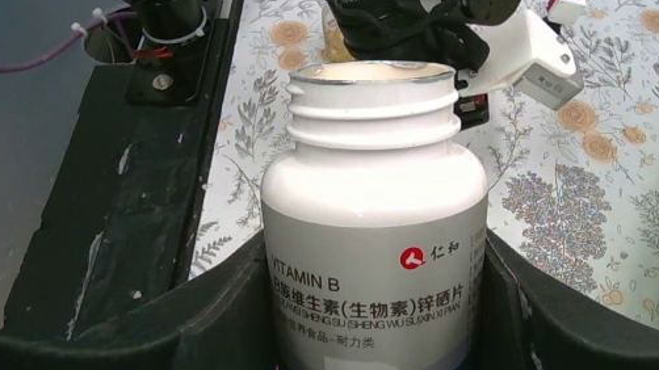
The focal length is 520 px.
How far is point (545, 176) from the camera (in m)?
0.447
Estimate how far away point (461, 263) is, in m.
0.103
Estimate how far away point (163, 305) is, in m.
0.089
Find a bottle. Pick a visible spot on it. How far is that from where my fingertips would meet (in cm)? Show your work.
Where the fingertips would meet: at (380, 236), depth ≈ 14.9 cm
Bottle: at (374, 209), depth ≈ 9.3 cm
Forward = object depth - fingertip depth = 9.3 - 14.9 = -5.6 cm
Right of the fingertips ≈ 0.0 cm
Down from the fingertips ≈ -1.2 cm
Straight-line distance = sqrt(forward^2 + right^2 + down^2) = sqrt((-5.6)^2 + 0.0^2 + (-1.2)^2) = 5.7 cm
